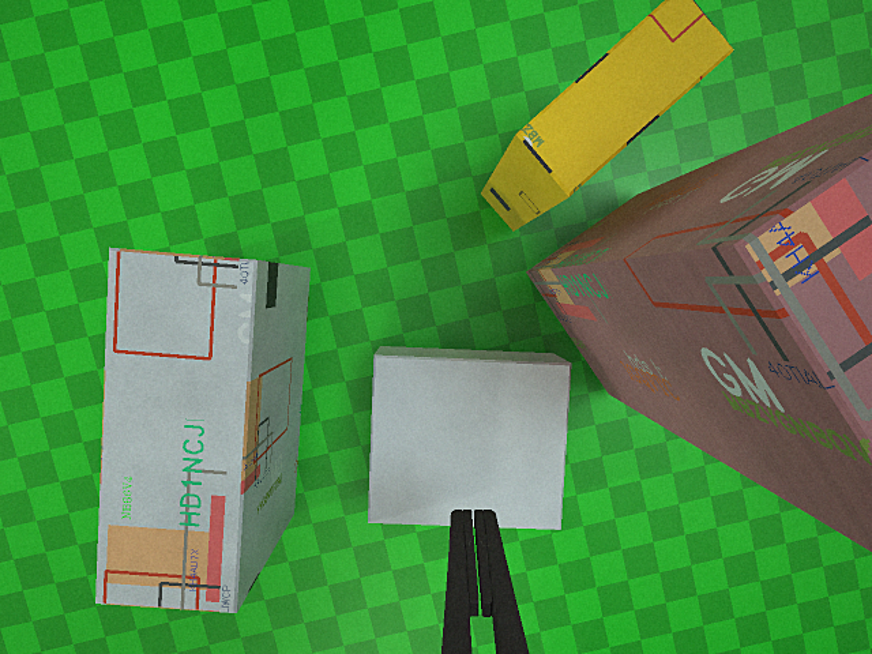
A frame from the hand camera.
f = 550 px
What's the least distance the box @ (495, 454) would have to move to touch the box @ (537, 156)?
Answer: About 48 mm
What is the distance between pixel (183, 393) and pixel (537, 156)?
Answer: About 114 mm
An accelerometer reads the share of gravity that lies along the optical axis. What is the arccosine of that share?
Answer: About 4 deg
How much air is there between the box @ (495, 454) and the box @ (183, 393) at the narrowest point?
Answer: About 30 mm
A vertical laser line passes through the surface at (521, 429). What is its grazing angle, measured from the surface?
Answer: About 90 deg
